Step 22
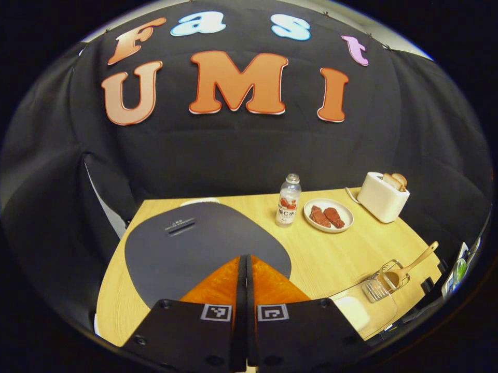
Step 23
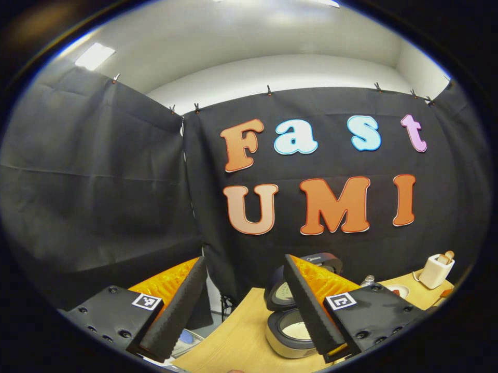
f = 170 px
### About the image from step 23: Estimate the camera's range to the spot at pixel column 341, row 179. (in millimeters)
approximately 744 millimeters

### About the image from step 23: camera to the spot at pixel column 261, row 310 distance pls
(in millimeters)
approximately 590 millimeters

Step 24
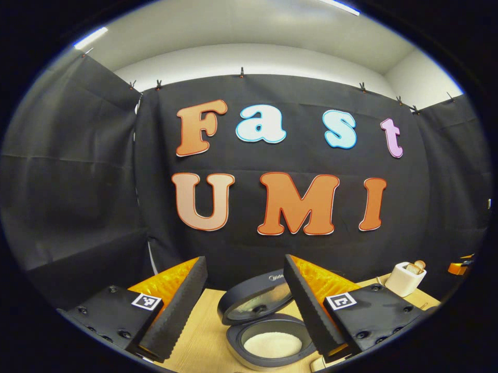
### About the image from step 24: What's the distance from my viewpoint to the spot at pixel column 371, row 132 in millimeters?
approximately 690 millimeters

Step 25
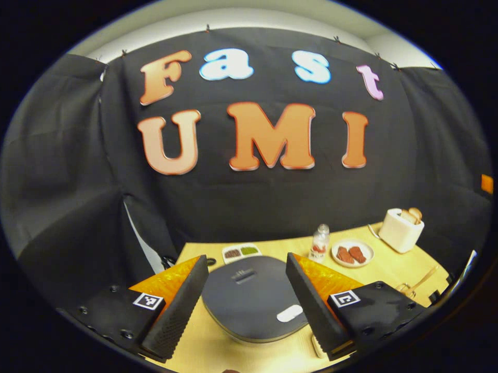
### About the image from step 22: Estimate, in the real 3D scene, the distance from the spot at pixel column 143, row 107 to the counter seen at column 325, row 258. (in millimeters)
approximately 851 millimeters

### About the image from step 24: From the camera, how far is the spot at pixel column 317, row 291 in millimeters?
approximately 80 millimeters

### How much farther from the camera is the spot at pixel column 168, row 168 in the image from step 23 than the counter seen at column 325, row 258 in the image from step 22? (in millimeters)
532 millimeters

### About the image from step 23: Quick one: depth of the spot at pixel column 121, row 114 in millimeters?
approximately 578 millimeters

